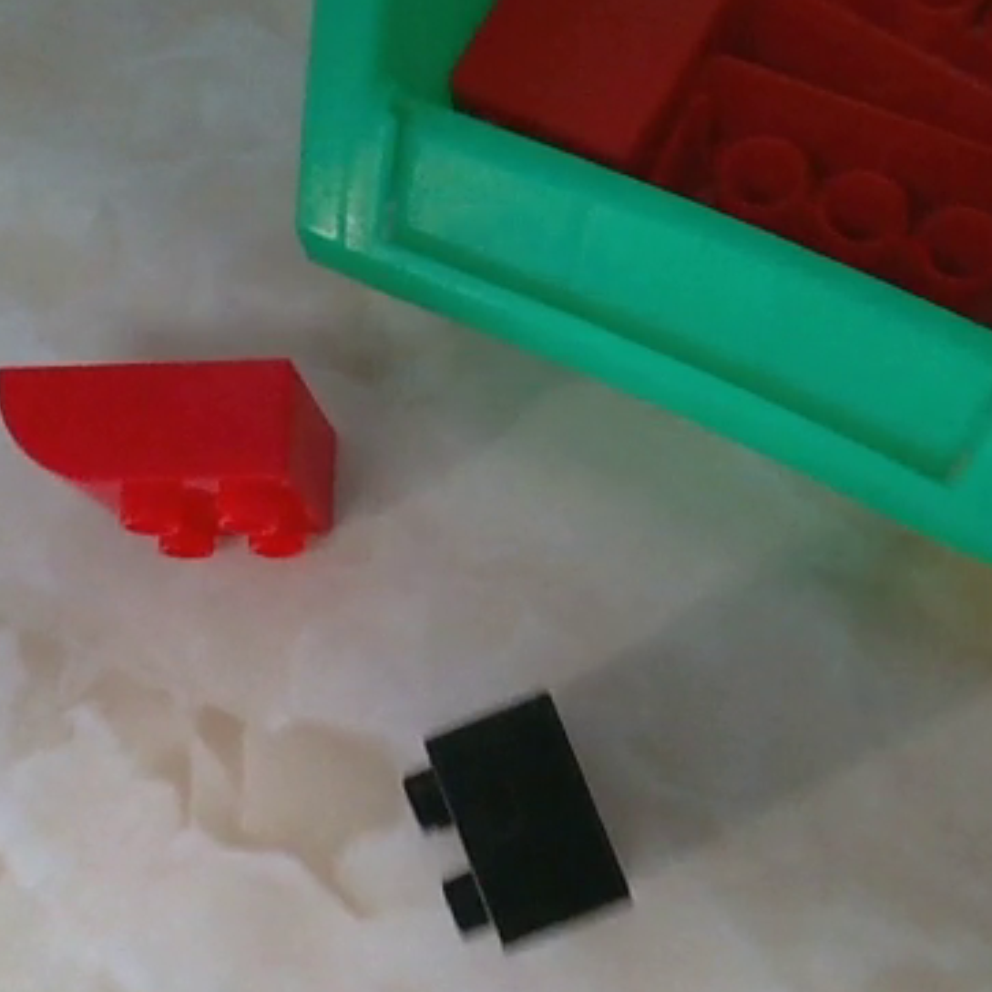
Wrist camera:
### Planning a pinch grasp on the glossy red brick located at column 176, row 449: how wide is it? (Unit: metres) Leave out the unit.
0.032

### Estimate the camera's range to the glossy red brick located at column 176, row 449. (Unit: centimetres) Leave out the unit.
16.3

